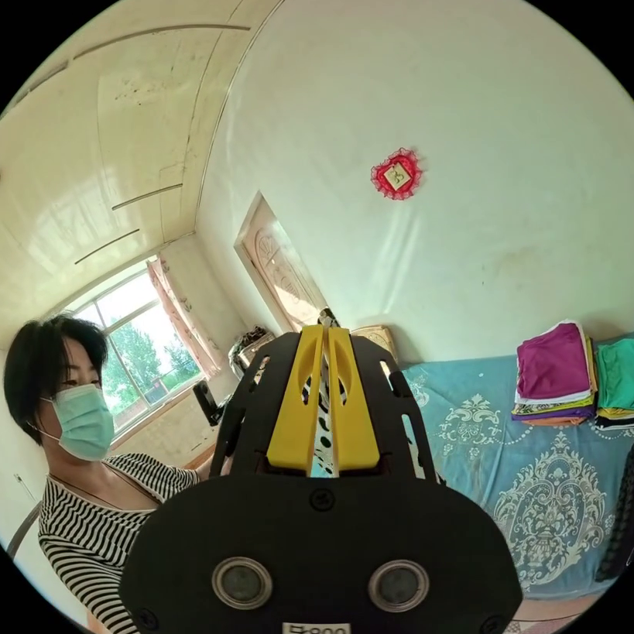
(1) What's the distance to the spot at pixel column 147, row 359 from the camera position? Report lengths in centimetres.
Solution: 254.9 centimetres from the camera.
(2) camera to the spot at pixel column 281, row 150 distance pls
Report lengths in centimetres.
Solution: The depth is 118.4 centimetres.
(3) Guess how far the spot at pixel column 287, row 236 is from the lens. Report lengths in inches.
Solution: It's roughly 65.0 inches from the lens.
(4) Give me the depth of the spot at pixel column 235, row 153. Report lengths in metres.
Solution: Estimated at 1.499 metres.
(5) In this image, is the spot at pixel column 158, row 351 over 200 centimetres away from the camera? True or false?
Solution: True.
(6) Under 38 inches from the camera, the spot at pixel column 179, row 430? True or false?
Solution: False.
